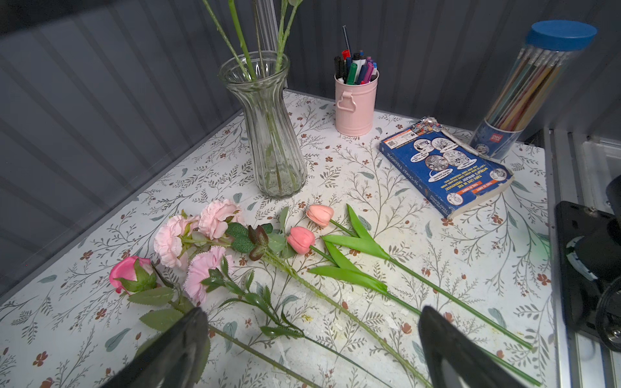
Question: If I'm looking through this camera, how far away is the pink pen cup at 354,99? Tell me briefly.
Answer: Looking through the camera, the pink pen cup at 354,99 is about 0.451m away.

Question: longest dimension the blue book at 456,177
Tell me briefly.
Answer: The longest side of the blue book at 456,177 is approximately 0.197m.

